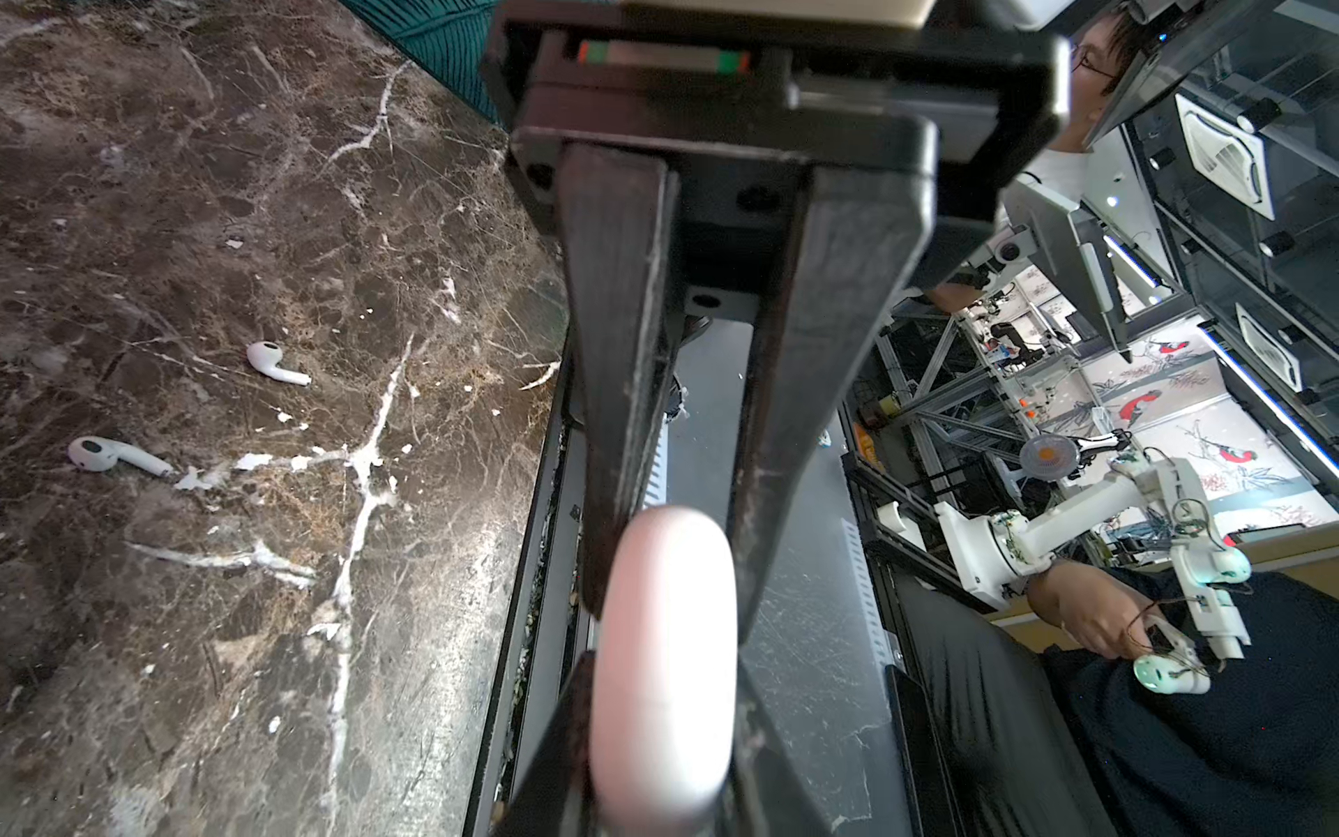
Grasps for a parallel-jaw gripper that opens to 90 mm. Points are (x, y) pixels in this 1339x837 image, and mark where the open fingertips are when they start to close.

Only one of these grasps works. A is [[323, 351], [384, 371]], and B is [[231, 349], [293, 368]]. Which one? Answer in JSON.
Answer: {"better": "B", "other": "misses"}

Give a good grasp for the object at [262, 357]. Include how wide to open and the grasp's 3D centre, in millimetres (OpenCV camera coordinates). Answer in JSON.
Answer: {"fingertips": [[222, 350], [300, 368]], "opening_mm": 35, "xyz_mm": [-227, -24, 272]}

